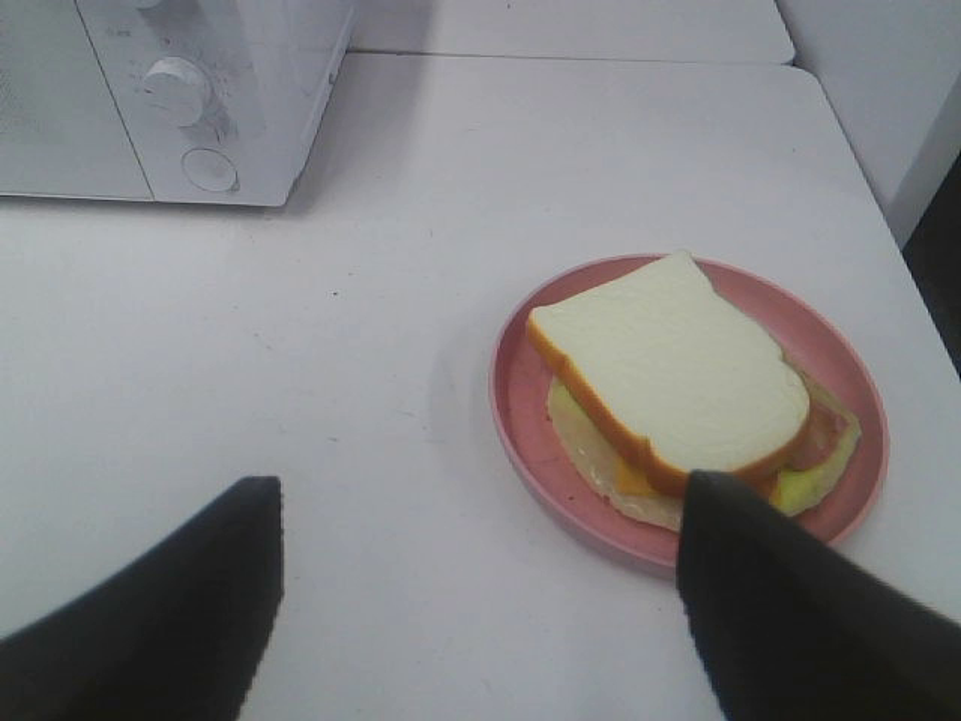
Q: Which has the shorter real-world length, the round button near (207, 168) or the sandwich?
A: round button
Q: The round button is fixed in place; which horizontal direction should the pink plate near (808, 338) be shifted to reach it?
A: left
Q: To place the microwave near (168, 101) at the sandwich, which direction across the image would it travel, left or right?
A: right
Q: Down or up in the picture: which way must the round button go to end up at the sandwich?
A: down
